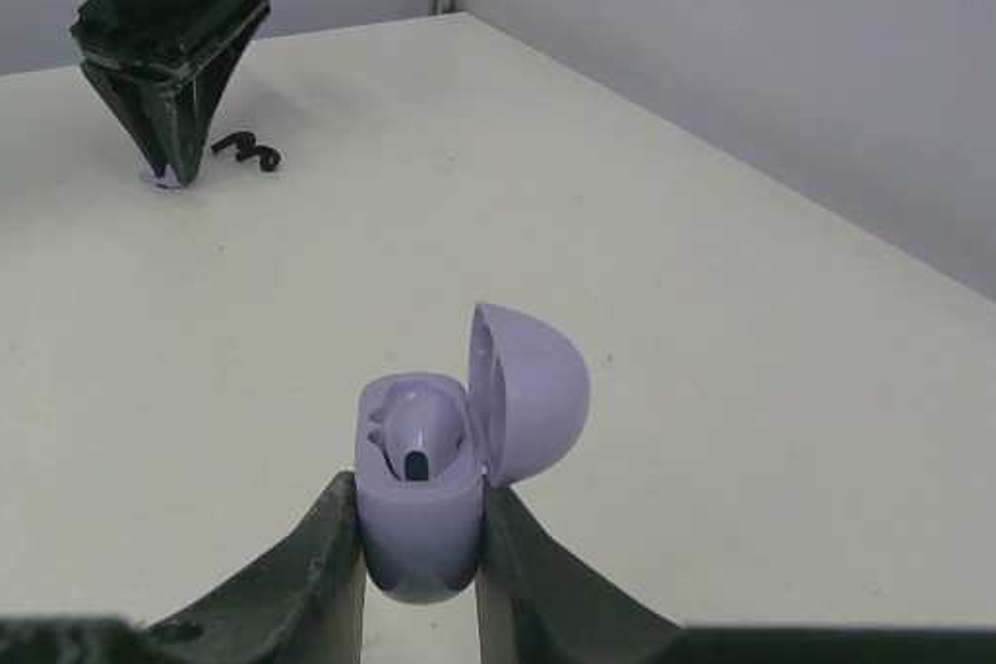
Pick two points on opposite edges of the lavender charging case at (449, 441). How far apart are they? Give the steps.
Real size: about 4.7 cm
Edge pixels: (364, 555), (540, 321)
Size in the image = sqrt((540 - 364)^2 + (555 - 321)^2) = 293 px
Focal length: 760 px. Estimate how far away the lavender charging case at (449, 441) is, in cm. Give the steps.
Distance = focal length * real size / size in the image = 760 * 4.7 / 293 = 12.2 cm
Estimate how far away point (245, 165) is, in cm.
52.2
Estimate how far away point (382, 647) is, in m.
0.280
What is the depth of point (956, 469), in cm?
38.8
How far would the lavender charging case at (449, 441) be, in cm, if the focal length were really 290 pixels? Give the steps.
Distance = focal length * real size / size in the image = 290 * 4.7 / 293 = 4.7 cm
